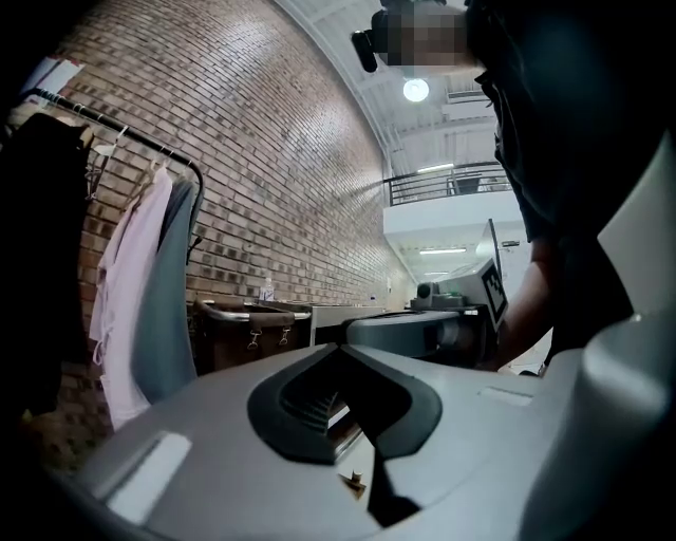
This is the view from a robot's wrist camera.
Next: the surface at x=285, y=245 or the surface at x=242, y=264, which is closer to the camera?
surface at x=242, y=264
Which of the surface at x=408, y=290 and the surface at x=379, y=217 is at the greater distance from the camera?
surface at x=408, y=290
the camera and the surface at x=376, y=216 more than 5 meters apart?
no
